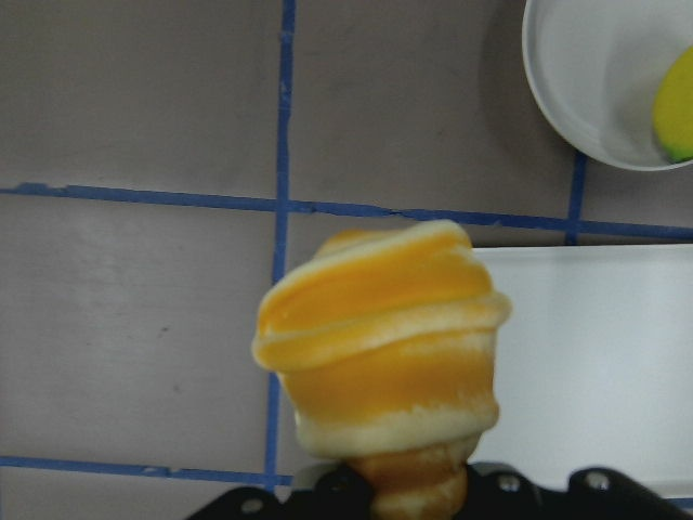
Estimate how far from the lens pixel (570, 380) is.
424 mm.
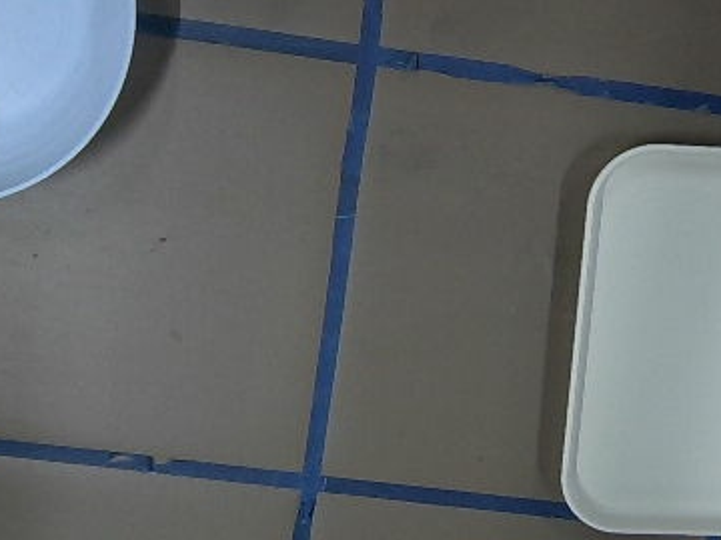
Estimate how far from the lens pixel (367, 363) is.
510 mm.
